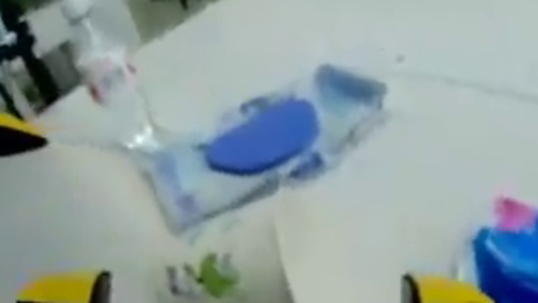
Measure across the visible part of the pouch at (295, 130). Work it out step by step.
True size ~ 21.4 cm
Edges: (156, 196), (385, 89)
Apparent size = sqrt((385 - 156)**2 + (196 - 89)**2) = 253 px
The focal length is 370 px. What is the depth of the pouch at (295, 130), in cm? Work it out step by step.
Distance from the camera = focal length * true size / apparent size = 370 * 21.4 / 253 = 31.3 cm
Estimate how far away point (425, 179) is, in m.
0.24
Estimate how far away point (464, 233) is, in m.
0.19
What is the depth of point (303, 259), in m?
0.22
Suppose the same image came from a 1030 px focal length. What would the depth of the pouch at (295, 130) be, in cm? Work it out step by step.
Distance from the camera = focal length * true size / apparent size = 1030 * 21.4 / 253 = 87.1 cm
